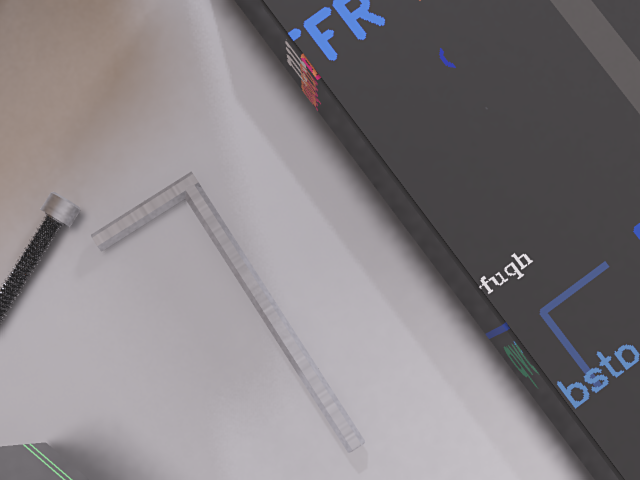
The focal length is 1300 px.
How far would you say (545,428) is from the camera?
349 mm

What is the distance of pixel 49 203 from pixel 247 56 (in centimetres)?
6.8

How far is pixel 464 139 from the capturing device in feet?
1.062

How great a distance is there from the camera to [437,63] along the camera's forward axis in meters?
0.326

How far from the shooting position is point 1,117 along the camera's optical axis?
0.361 meters

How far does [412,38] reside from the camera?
1.073 ft

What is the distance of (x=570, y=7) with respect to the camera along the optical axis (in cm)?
32.8

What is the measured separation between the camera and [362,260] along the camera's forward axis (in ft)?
1.165

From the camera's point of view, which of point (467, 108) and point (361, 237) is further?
point (361, 237)

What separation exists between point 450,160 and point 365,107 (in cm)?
2.5

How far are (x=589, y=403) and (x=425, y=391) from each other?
51 millimetres

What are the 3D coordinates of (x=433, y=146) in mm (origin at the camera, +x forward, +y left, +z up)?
(323, -28, 23)

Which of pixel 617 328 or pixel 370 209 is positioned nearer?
pixel 617 328

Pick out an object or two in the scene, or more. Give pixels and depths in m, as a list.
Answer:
- bolt (54, 217): 0.348 m

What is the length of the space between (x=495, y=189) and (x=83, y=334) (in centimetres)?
11.8

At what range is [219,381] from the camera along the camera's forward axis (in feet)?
1.151

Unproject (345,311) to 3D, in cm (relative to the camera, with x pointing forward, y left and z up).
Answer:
(35.3, -0.7, -1.9)
